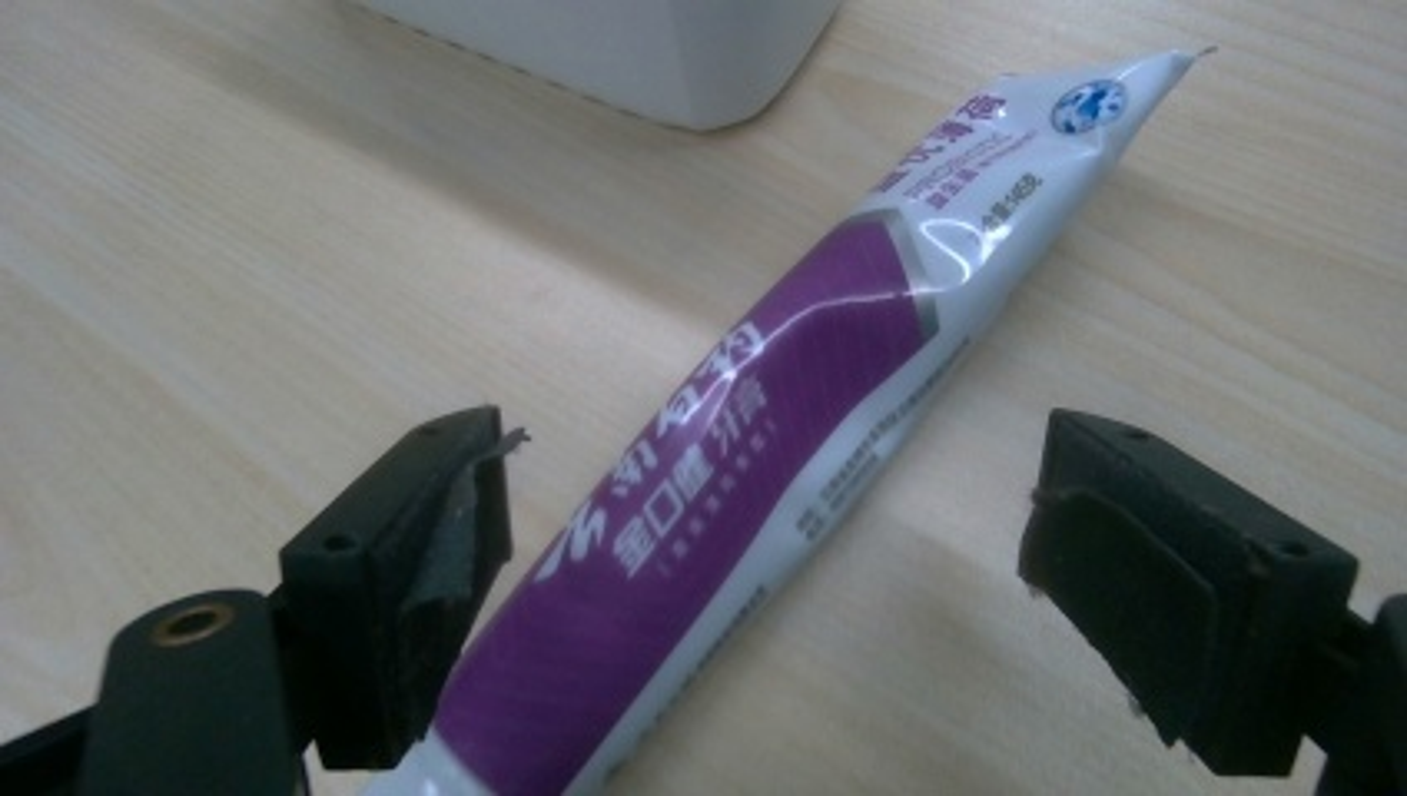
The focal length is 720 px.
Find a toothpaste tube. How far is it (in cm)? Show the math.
Pixel: (781, 432)
Opposite edges: (705, 360), (862, 493)
Apparent span = √((862 − 705)² + (493 − 360)²) = 206 px
Real span ≈ 3.7 cm
Depth = focal length × real span ÷ apparent span = 720 × 3.7 ÷ 206 = 12.9 cm
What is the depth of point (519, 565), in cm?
14.0
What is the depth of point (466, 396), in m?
0.155
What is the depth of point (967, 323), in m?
0.131
